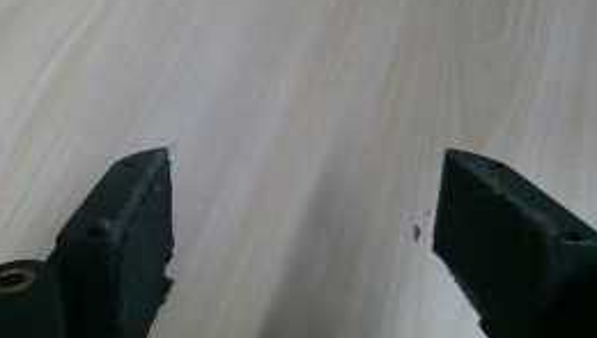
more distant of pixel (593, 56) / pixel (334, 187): Pixel (593, 56).
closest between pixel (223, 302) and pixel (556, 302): Pixel (556, 302).
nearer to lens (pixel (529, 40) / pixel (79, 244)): Pixel (79, 244).
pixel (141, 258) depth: 8.0cm.
